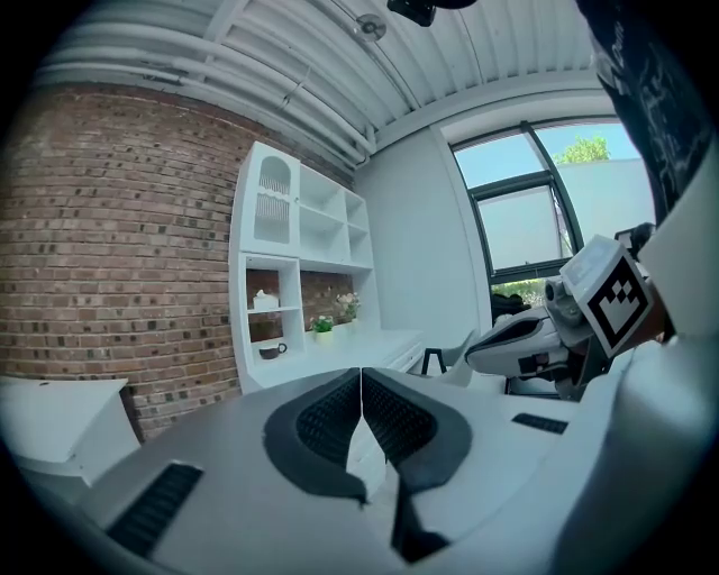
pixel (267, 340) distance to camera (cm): 88
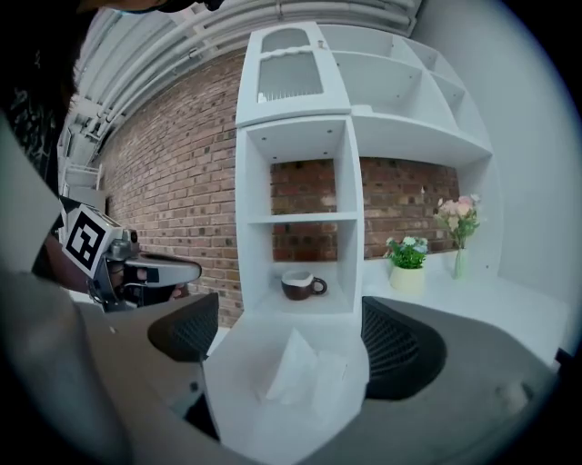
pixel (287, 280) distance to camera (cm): 37
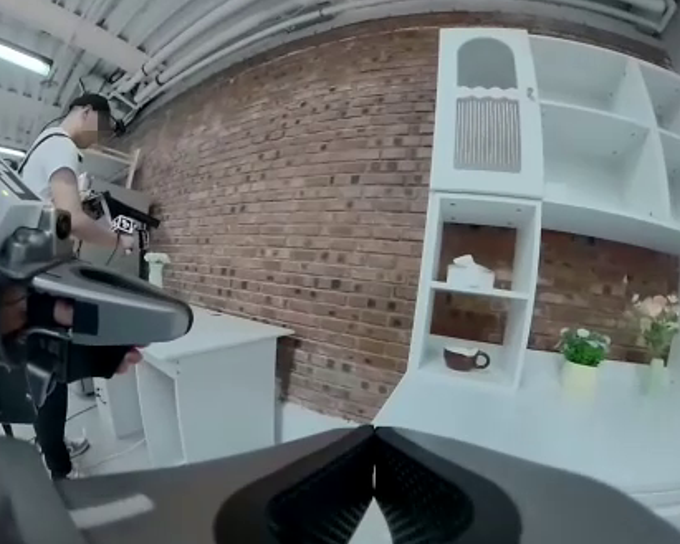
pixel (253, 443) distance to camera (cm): 90
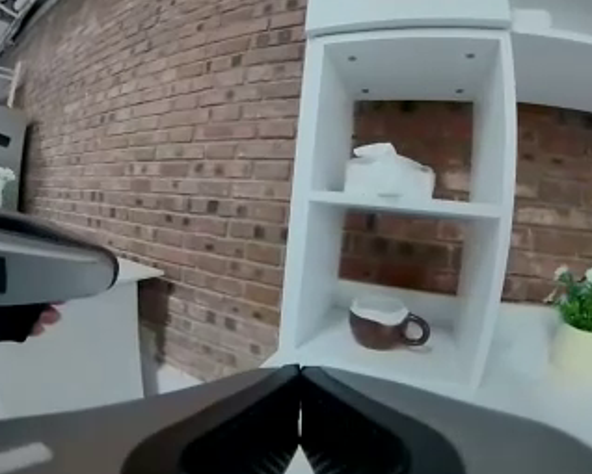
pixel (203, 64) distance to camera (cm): 84
